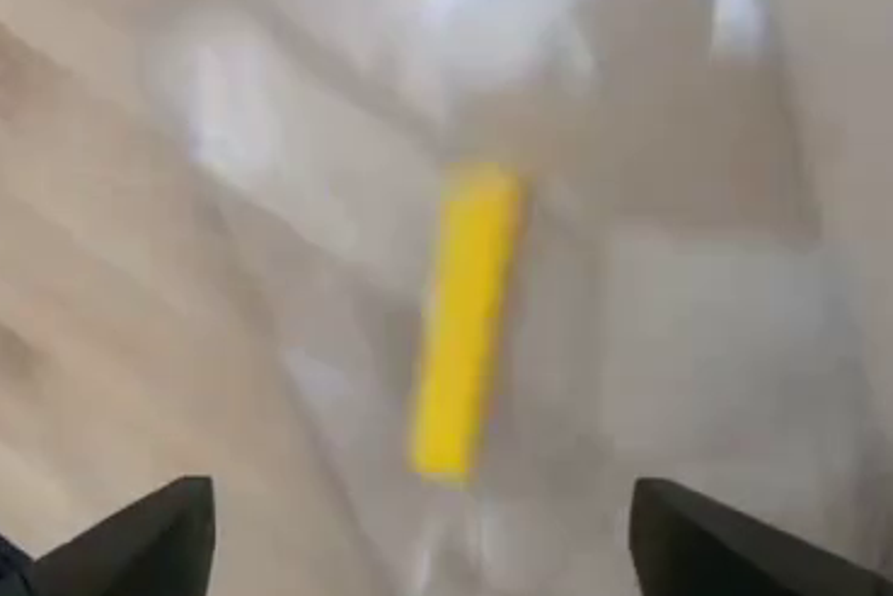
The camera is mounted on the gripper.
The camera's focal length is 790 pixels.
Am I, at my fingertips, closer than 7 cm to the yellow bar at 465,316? no
